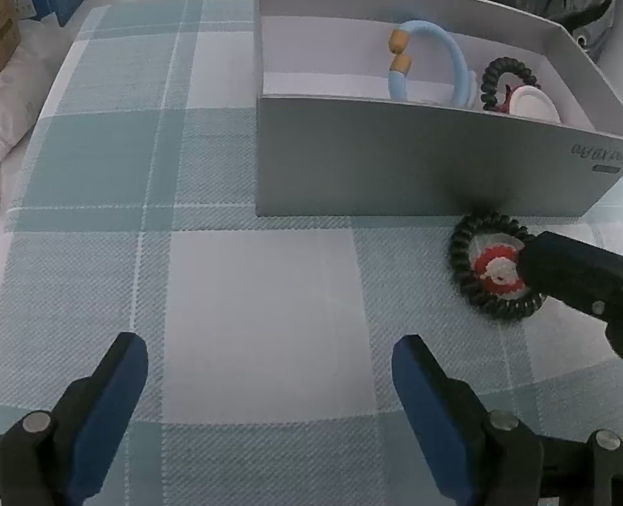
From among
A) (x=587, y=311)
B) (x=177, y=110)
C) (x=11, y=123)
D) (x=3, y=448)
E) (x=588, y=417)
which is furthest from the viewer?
(x=11, y=123)

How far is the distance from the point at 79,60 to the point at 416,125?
20.2cm

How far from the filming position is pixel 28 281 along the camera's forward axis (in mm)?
129

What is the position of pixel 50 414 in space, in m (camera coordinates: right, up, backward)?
(-0.056, -0.036, -0.068)

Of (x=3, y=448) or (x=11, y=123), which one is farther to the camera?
(x=11, y=123)

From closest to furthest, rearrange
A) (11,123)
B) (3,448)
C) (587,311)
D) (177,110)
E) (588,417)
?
1. (3,448)
2. (587,311)
3. (588,417)
4. (177,110)
5. (11,123)

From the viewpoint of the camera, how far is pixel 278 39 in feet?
0.588

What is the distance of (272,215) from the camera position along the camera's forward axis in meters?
0.159

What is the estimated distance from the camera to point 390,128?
0.394 ft

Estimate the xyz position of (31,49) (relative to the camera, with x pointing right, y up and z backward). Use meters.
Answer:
(-0.608, 0.454, -0.630)

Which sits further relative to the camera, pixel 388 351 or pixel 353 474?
pixel 388 351

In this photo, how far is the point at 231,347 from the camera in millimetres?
133

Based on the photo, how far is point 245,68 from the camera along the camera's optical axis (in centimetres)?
20.1

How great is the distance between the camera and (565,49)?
0.571 ft

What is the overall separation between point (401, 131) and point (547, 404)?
12.4 centimetres

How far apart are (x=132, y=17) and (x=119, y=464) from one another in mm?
263

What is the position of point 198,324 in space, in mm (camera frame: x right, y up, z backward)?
(-39, -25, -135)

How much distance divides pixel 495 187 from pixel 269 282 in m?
0.101

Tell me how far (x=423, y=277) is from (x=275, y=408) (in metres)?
0.077

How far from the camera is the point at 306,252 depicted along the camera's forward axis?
15.4 cm

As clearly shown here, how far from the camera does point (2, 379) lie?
110 millimetres

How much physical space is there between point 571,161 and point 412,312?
9.5 centimetres

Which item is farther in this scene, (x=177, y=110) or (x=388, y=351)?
(x=177, y=110)
